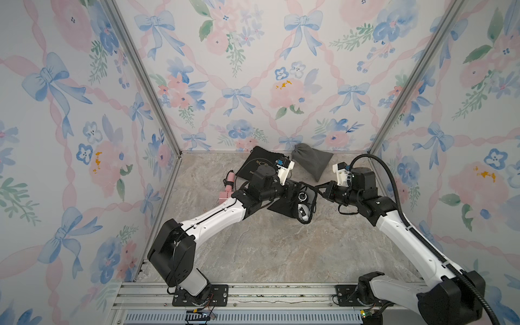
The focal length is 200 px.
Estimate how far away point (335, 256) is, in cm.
85.4
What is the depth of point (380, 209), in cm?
55.0
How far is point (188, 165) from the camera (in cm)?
116.8
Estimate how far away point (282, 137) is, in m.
1.188
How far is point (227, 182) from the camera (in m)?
1.041
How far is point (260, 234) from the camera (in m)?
0.911
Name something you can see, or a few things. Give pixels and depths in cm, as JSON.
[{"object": "grey drawstring pouch", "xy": [302, 153], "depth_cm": 112.7}]
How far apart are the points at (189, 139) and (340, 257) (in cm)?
99.8
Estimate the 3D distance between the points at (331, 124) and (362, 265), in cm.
71.2
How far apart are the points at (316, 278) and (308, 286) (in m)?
0.046
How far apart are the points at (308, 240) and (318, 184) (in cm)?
28.3
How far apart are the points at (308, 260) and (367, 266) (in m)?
0.239
